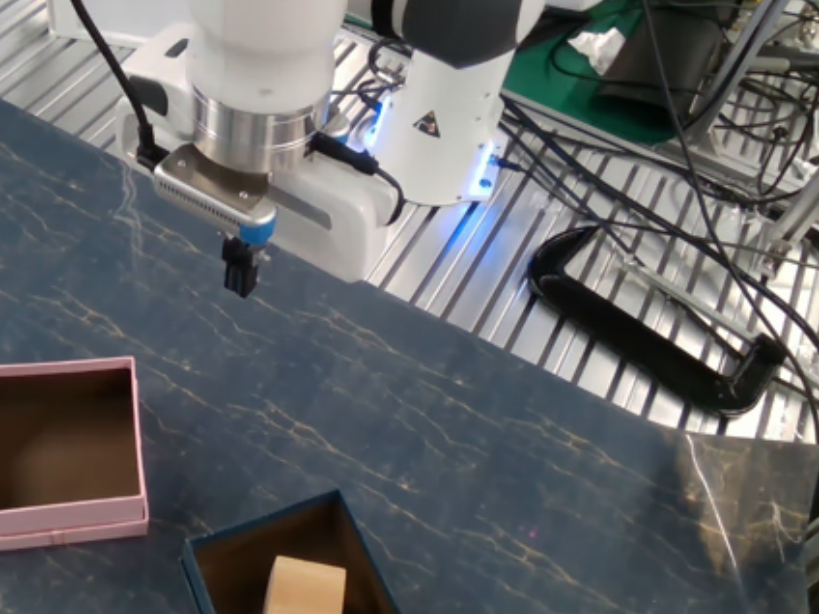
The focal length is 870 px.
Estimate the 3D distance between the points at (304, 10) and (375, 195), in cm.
13.1
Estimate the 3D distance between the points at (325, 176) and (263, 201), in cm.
5.1
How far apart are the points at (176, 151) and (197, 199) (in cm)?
3.7
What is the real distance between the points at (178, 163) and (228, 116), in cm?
10.5
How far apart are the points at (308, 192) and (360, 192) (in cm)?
3.2
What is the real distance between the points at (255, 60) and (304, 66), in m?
0.03
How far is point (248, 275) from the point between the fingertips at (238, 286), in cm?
2.9
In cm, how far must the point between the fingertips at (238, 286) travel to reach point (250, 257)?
5.4
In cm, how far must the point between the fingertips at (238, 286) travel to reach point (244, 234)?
5.7
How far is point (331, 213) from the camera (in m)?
0.54
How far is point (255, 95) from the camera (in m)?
0.48
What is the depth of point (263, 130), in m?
0.50
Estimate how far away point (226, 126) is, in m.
0.50
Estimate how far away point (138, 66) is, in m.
0.53
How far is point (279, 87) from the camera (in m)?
0.48
